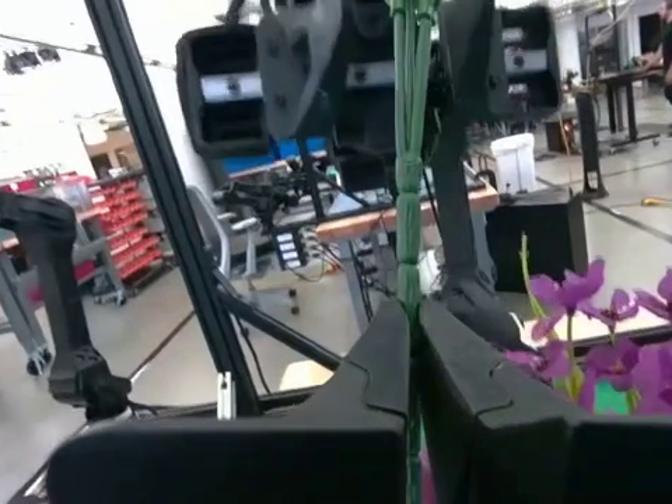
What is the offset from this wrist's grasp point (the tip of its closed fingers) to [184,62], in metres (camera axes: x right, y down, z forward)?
(-0.079, -0.096, 0.081)

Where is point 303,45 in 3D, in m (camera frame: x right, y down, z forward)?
(-0.013, -0.080, 0.175)

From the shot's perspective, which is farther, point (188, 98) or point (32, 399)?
point (32, 399)

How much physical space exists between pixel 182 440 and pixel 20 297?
13.571ft

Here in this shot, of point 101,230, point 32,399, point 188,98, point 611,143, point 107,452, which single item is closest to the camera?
point 107,452

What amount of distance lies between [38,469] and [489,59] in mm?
2882

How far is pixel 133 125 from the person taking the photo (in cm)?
59.1

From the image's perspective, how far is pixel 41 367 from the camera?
3.501m

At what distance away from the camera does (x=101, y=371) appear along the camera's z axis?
741mm

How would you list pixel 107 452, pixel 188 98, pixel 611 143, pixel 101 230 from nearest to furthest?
pixel 107 452, pixel 188 98, pixel 101 230, pixel 611 143

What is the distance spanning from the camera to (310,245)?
2.179 metres

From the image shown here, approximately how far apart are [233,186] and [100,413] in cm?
154.1

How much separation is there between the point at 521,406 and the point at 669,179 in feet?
16.244

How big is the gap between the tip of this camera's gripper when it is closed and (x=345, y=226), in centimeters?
187.0

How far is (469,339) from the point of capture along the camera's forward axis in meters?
0.082

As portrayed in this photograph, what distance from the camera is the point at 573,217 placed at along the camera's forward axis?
2.494 metres

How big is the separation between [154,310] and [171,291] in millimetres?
429

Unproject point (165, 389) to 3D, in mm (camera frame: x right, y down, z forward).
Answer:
(-1013, 823, 2758)

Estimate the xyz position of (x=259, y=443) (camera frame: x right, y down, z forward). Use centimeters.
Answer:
(-0.6, 1.4, 3.4)

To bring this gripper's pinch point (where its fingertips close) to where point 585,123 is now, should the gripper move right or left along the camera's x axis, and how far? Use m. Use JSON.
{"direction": "right", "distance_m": 2.318}

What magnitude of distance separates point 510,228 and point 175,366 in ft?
7.544

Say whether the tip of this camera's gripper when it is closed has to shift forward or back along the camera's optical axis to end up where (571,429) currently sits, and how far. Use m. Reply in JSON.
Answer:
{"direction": "back", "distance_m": 0.071}

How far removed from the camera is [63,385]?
719 mm

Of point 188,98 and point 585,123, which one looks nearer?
point 188,98

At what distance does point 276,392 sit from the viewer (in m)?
0.768

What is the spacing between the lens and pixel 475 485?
6.2cm

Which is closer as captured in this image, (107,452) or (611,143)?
(107,452)
